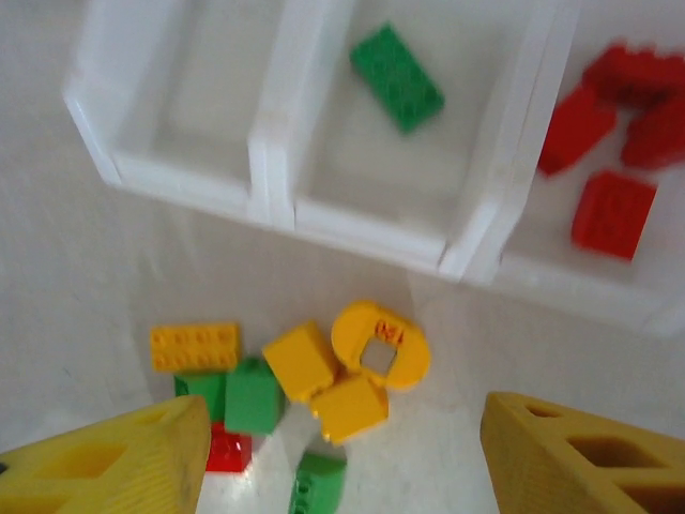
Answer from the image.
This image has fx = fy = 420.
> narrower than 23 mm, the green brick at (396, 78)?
No.
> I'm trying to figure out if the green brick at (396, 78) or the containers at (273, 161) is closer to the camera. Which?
The containers.
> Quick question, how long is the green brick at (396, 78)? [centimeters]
Approx. 6.4 cm.
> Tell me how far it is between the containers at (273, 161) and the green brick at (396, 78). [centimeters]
Approx. 10.2 cm.
